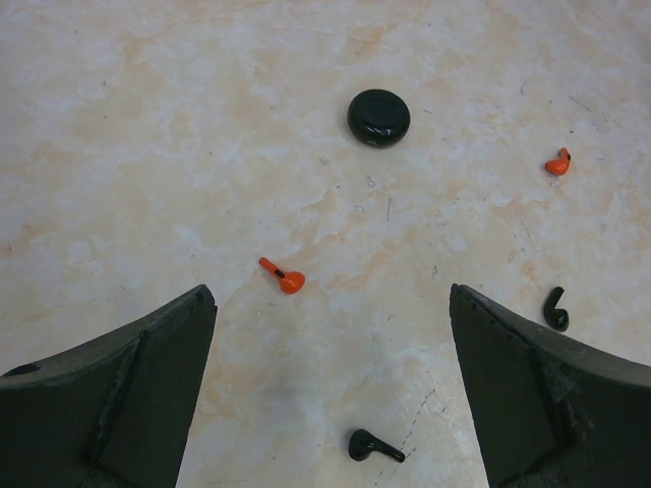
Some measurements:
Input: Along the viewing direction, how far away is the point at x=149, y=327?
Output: 100 mm
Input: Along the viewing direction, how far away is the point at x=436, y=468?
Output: 225 mm
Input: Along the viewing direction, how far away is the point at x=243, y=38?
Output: 340 mm
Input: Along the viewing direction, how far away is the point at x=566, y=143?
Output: 341 mm
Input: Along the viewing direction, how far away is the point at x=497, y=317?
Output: 112 mm
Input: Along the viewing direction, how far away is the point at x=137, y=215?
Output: 262 mm
